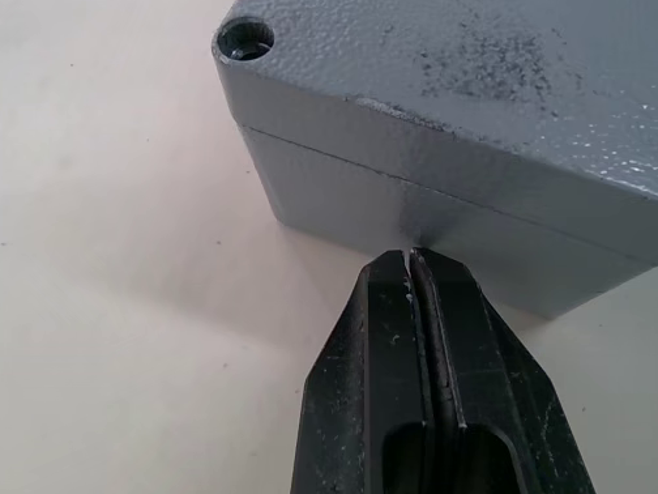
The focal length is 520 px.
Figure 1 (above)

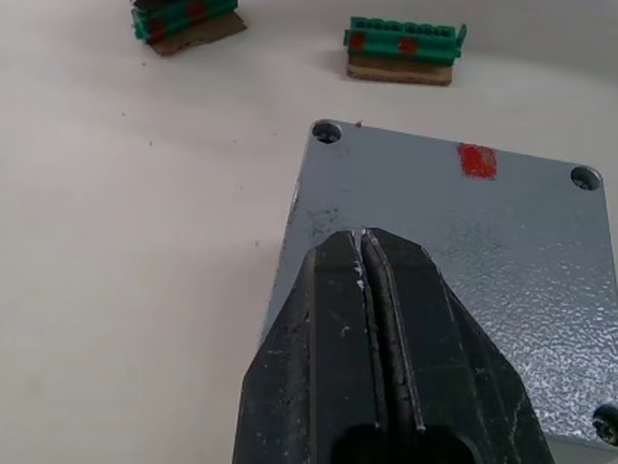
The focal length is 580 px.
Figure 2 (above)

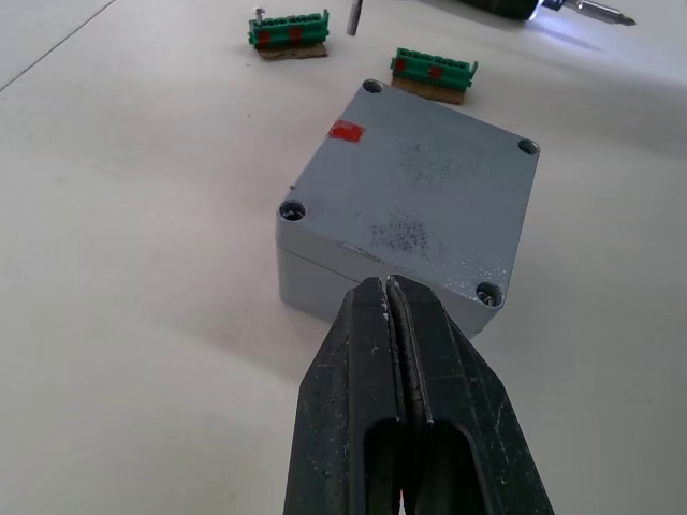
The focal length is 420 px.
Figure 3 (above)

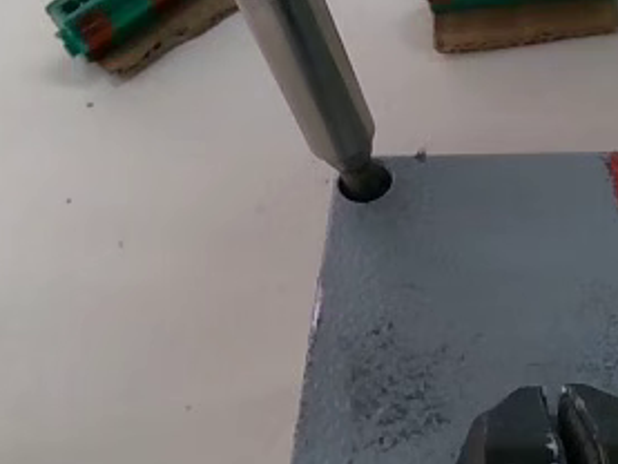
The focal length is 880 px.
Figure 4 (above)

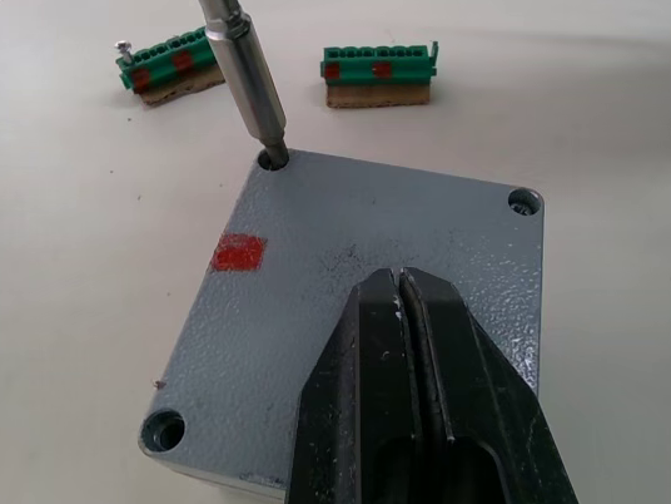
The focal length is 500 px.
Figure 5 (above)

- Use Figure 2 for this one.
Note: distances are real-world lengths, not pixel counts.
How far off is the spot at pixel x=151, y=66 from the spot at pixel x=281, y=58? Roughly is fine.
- ~5 centimetres
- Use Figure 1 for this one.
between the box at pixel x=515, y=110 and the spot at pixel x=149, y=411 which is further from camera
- The spot at pixel x=149, y=411
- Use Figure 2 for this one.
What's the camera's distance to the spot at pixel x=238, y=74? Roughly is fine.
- ~22 centimetres
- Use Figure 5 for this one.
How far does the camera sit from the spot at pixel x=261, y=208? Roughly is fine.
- ~11 centimetres
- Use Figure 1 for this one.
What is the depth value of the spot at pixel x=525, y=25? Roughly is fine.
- ~7 centimetres
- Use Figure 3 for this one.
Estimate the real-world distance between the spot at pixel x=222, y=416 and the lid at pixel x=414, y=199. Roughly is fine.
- ~9 centimetres
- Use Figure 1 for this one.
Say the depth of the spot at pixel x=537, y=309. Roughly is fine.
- ~11 centimetres
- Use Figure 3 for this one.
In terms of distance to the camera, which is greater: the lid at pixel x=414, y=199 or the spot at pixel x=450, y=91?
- The spot at pixel x=450, y=91
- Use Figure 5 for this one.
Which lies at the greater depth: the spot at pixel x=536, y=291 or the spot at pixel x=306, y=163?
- The spot at pixel x=306, y=163
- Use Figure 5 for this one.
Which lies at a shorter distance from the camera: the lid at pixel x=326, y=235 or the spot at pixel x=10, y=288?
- The lid at pixel x=326, y=235
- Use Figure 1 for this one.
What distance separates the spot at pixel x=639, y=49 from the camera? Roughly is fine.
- ~7 centimetres
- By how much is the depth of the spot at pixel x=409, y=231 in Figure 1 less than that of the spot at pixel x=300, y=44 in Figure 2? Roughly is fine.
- 14 centimetres
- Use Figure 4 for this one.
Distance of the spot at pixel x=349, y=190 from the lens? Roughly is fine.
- ~12 centimetres
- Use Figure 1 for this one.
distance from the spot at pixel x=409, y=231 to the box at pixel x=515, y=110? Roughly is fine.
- ~3 centimetres
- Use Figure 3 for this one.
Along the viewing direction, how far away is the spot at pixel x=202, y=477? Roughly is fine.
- ~12 centimetres
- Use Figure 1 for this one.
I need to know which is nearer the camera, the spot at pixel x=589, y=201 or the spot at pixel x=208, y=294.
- The spot at pixel x=589, y=201
